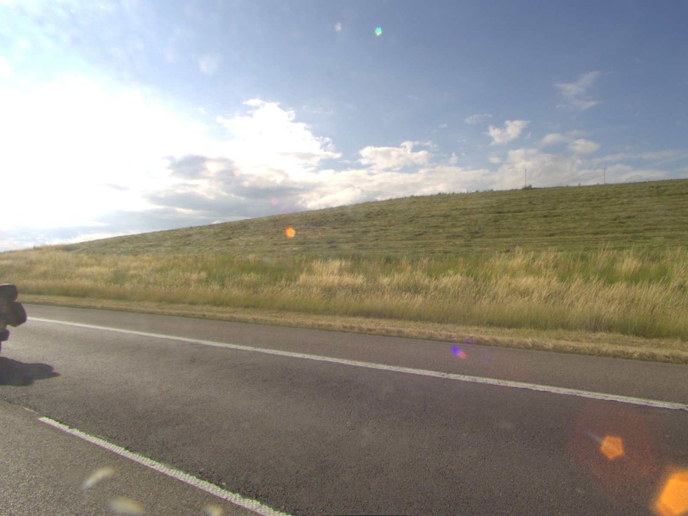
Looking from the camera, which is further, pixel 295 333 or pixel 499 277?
pixel 499 277

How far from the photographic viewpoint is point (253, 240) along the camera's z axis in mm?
52553

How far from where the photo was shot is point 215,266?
31.4 meters

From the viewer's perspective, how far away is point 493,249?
29.2m

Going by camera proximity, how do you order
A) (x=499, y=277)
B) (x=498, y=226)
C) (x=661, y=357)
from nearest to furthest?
(x=661, y=357) → (x=499, y=277) → (x=498, y=226)

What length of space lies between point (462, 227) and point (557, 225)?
347 inches

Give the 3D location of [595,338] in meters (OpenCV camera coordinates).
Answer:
(5.77, 1.77, 9.35)

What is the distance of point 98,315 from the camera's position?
1494cm

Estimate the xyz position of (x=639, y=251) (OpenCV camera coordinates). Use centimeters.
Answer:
(1501, -32, 2063)

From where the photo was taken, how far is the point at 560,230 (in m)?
33.1

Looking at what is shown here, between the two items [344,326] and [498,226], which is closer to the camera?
[344,326]

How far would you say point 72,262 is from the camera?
152 feet

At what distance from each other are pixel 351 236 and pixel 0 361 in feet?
124

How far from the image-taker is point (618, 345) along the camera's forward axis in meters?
8.52

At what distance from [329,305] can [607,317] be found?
28.8ft

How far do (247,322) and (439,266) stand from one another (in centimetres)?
1142

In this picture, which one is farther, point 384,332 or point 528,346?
point 384,332

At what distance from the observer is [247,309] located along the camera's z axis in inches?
653

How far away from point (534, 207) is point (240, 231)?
4364 centimetres

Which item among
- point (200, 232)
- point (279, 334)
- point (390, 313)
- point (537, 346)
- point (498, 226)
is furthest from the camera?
point (200, 232)

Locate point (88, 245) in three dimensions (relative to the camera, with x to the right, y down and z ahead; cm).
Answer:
(-4583, -214, 7863)

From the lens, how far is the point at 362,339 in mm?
9445

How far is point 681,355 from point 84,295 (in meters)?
27.8
